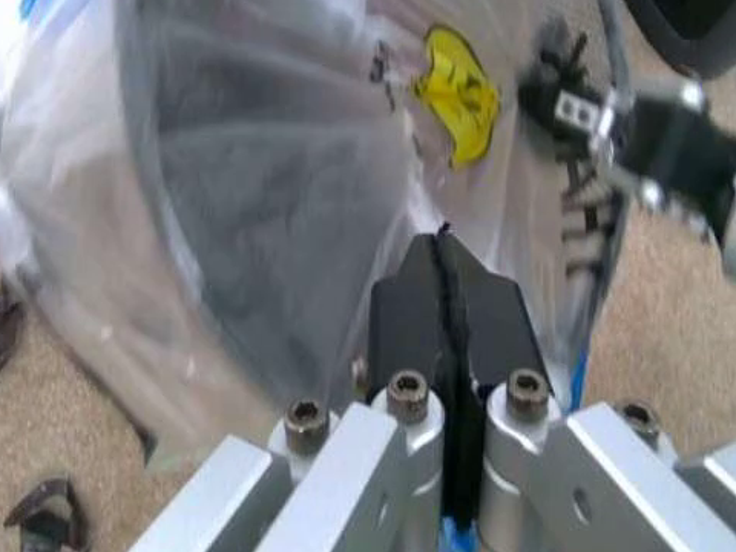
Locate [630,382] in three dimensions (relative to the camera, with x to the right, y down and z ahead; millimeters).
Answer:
(320, 97, 588)

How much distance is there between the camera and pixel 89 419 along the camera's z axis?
0.472 m

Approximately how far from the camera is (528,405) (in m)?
0.086

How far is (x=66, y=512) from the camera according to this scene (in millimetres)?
446

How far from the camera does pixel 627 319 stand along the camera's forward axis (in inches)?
24.16

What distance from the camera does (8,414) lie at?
1.513 ft

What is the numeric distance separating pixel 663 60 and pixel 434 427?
86.3 centimetres

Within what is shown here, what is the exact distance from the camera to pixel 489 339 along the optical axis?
10.2 centimetres

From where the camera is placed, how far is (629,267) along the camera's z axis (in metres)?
0.636

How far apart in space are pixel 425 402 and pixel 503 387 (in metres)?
0.016

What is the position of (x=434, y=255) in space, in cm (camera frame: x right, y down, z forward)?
(1.8, -0.4, 13.0)

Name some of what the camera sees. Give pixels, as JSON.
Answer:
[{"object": "yellow smiley", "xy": [460, 92]}]

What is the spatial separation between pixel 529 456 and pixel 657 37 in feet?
2.808

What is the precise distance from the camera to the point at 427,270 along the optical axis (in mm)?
125
